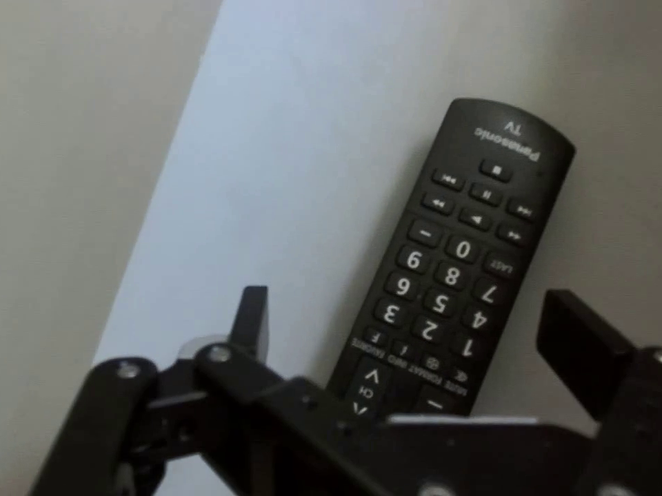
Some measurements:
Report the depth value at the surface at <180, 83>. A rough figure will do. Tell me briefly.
The camera sees the surface at <180, 83> at a depth of 21 centimetres.

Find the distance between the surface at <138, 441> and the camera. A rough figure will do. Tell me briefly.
The camera sees the surface at <138, 441> at a depth of 9 centimetres.

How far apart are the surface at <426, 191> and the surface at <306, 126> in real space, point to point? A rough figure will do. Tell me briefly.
Between the surface at <426, 191> and the surface at <306, 126>, the distance is 6 centimetres.

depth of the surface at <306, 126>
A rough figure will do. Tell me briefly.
From the lens, the surface at <306, 126> is about 22 centimetres away.

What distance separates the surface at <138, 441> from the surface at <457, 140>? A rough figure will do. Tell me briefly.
Between the surface at <138, 441> and the surface at <457, 140>, the distance is 15 centimetres.

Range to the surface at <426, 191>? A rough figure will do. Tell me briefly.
Measured from the camera, the surface at <426, 191> is 18 centimetres away.

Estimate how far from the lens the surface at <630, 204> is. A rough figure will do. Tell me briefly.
The depth of the surface at <630, 204> is 21 centimetres.

